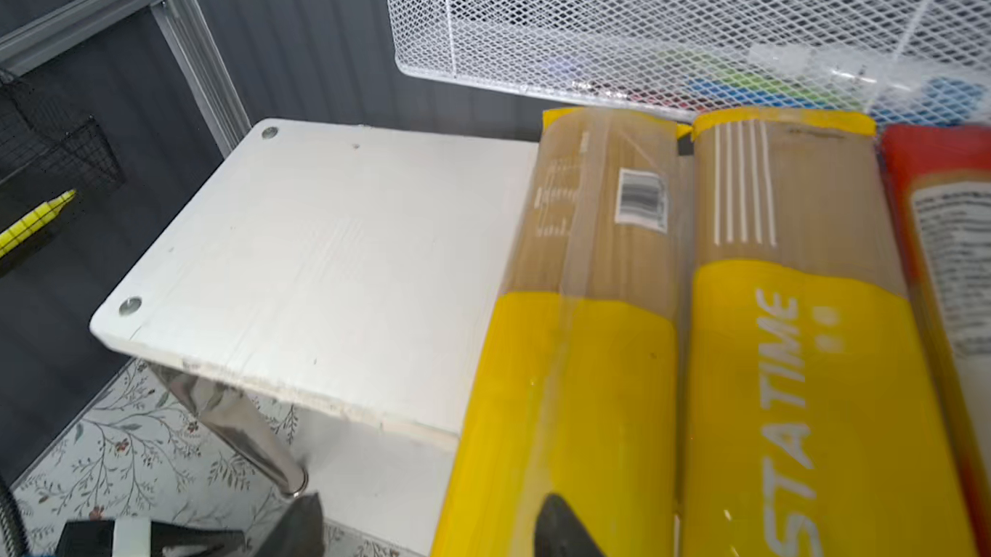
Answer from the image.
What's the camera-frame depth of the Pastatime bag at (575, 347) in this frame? 7.8 in
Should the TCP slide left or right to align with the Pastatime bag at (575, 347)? Right
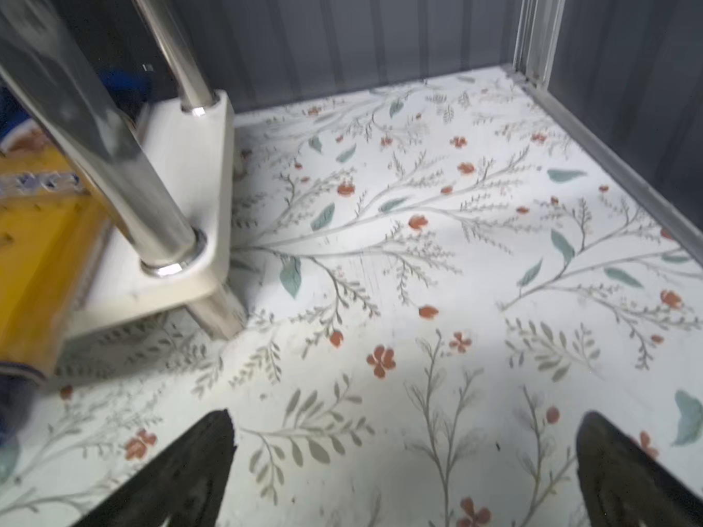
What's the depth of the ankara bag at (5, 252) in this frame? 5.8 in
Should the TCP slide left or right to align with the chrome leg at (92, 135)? Left
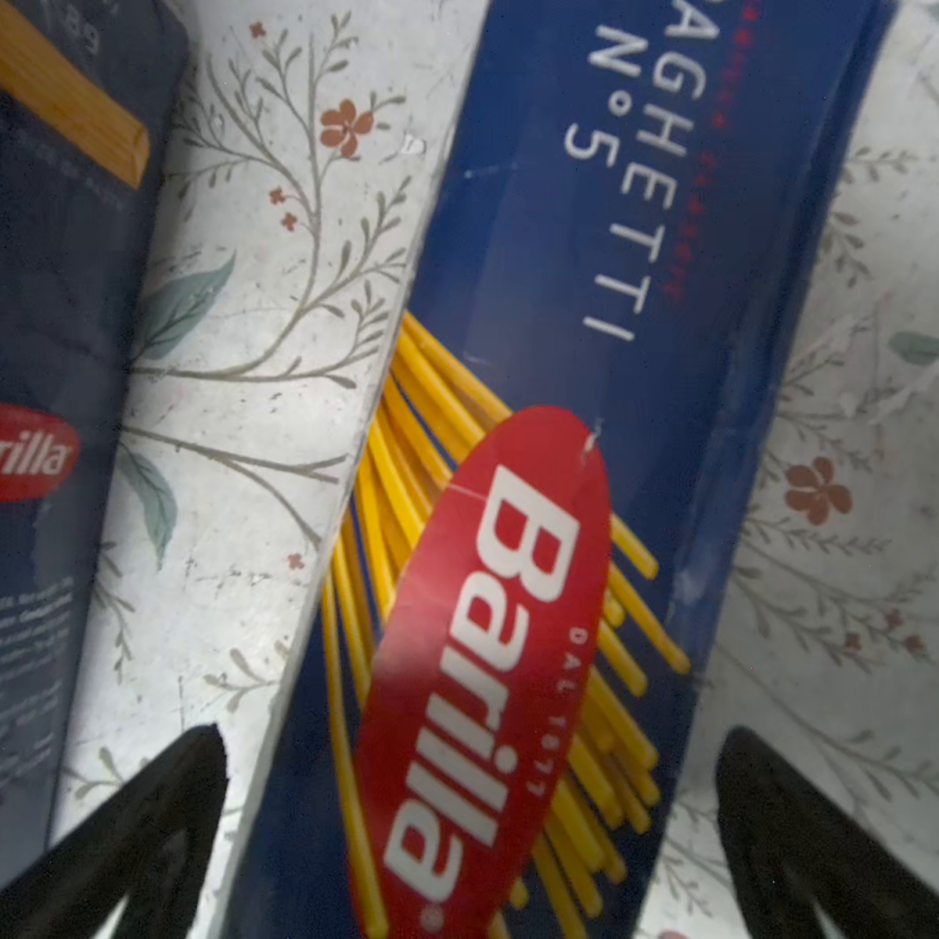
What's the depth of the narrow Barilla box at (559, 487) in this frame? 3.1 in
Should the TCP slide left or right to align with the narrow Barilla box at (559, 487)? Right
